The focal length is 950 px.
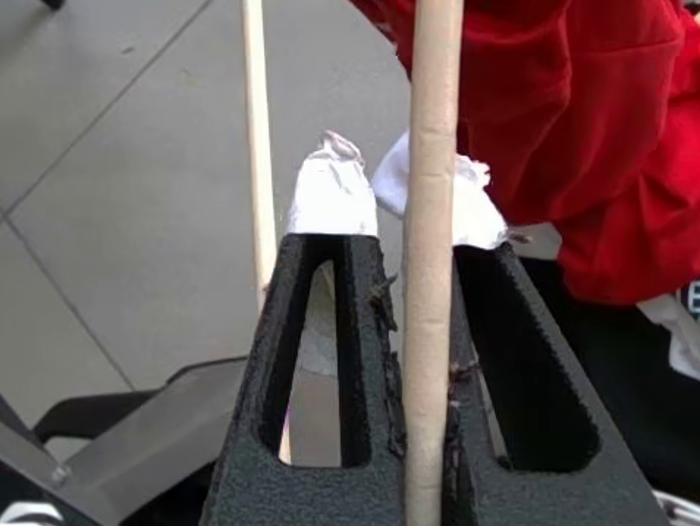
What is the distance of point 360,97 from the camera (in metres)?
1.054

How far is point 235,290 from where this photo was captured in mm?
1046

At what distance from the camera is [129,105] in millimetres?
1175

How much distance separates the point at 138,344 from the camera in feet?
3.507

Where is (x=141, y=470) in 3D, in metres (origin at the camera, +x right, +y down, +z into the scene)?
(-0.159, 0.157, 0.732)

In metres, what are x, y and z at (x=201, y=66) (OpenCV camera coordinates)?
(-0.181, -0.241, 1.151)

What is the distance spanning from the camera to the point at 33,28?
1280mm

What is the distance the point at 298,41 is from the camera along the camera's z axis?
1.106 metres

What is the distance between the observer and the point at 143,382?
1.051m

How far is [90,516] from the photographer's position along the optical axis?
0.516 m

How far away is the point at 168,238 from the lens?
3.592ft
